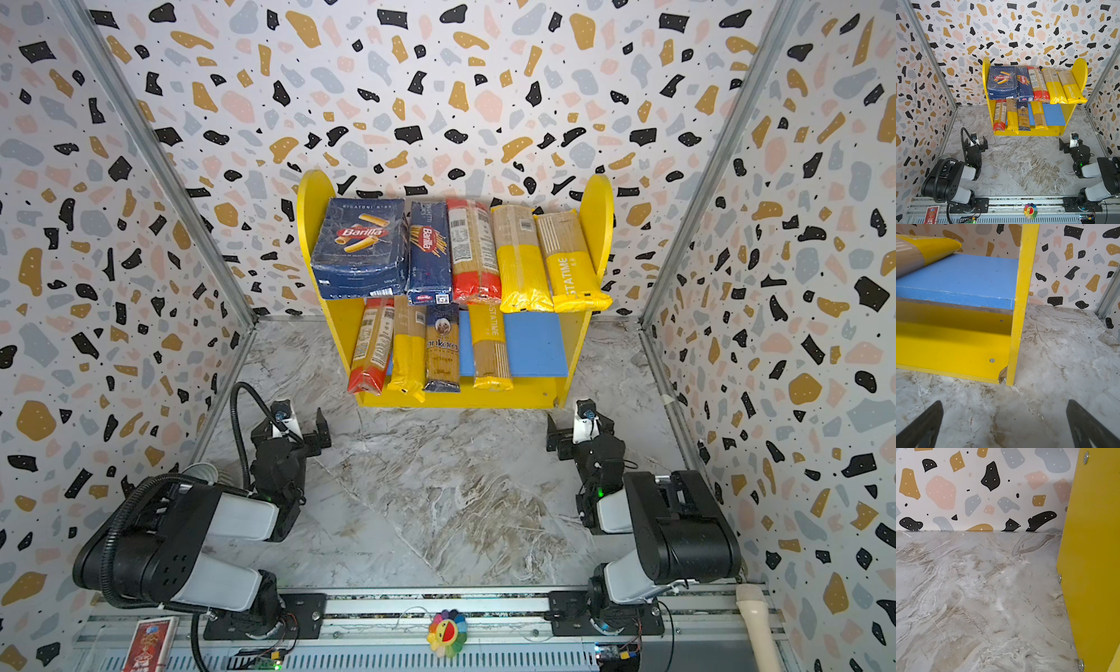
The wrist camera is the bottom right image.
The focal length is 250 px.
nearer to lens (point x=952, y=455 / point x=1099, y=570) ... point x=1099, y=570
line length point x=931, y=606 to point x=1116, y=500 ... 8 inches
range to point x=1002, y=535 ... 18 inches
point x=1000, y=487 range from camera ... 19 inches
camera depth of point x=1116, y=500 ... 8 inches
distance camera to point x=931, y=606 ... 12 inches
depth to point x=897, y=498 ... 18 inches
